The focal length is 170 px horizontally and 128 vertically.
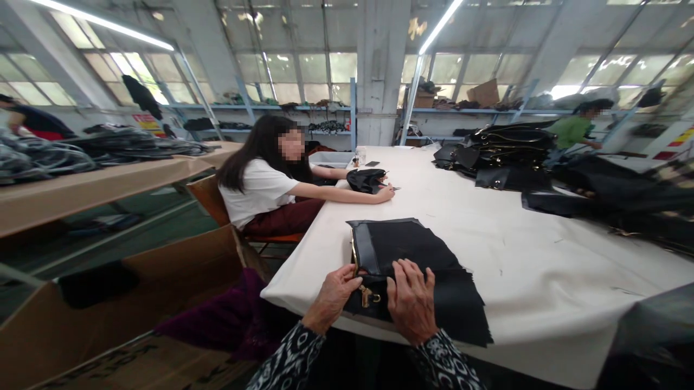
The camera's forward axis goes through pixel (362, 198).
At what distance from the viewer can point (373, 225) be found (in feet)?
1.655

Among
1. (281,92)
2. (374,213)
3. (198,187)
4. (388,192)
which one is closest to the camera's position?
(374,213)

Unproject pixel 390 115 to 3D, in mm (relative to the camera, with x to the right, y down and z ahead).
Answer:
(523, -2082, 3171)

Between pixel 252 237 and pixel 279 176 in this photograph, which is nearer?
pixel 279 176

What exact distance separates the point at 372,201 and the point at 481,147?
81.8cm

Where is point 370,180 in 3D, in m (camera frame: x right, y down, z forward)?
(0.041, -0.119, 0.824)

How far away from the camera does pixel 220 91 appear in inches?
120.76

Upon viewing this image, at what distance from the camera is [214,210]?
2.800ft

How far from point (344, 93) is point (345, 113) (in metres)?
0.454

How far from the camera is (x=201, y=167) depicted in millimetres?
1681

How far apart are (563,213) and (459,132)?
4172 millimetres

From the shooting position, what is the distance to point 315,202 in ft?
2.844

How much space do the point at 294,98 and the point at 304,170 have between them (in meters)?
3.617

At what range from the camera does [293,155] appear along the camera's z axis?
2.450 ft

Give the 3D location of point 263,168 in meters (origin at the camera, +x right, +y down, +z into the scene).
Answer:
(-0.395, -0.158, 0.673)

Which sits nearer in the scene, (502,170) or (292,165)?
(292,165)

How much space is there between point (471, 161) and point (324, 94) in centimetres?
361.6

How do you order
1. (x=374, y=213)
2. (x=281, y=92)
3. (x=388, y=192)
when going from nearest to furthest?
(x=374, y=213) → (x=388, y=192) → (x=281, y=92)

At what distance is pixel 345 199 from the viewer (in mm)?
677

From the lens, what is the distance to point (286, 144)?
72.0 centimetres

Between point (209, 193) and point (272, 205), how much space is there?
0.320 m

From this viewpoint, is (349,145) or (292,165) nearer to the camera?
(292,165)

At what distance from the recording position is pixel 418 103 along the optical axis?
287.9 centimetres
